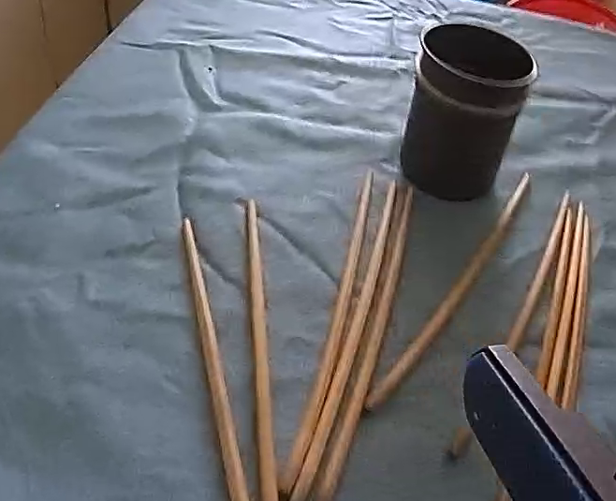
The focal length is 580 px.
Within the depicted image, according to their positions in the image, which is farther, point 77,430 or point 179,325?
point 179,325

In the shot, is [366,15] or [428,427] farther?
[366,15]

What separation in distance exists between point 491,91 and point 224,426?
0.792 ft

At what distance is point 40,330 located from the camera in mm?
293

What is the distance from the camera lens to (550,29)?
61.9 centimetres

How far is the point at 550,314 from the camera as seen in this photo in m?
0.328

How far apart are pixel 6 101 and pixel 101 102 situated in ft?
3.318

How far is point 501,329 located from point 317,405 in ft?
0.397

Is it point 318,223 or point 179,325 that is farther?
point 318,223

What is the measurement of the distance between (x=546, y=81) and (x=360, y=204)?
28.7cm

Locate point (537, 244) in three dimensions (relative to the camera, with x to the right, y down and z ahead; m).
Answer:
(0.158, -0.001, 0.373)

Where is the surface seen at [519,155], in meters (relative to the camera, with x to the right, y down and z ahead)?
(0.172, -0.071, 0.439)

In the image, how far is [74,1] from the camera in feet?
4.800

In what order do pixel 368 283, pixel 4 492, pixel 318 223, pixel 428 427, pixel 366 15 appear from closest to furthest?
pixel 4 492 → pixel 428 427 → pixel 368 283 → pixel 318 223 → pixel 366 15

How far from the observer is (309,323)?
0.317 m

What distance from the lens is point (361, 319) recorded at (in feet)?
1.033

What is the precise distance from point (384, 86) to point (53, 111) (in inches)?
11.28

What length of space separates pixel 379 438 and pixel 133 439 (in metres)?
0.118

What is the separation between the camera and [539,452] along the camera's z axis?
0.285 ft

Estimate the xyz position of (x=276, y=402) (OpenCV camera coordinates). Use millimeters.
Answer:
(-14, 76, 282)

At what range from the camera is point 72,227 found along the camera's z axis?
1.141 feet

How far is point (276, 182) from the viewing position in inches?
15.58

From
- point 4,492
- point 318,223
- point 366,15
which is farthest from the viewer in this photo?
point 366,15
